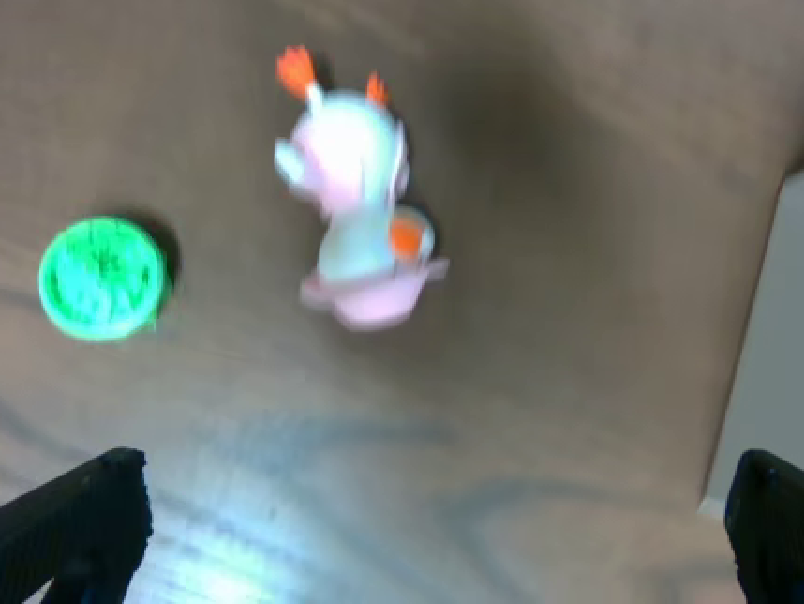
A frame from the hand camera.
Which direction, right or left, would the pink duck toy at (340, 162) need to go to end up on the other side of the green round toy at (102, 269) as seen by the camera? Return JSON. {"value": "left"}
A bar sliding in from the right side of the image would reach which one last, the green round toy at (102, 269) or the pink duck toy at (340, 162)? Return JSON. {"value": "the green round toy"}
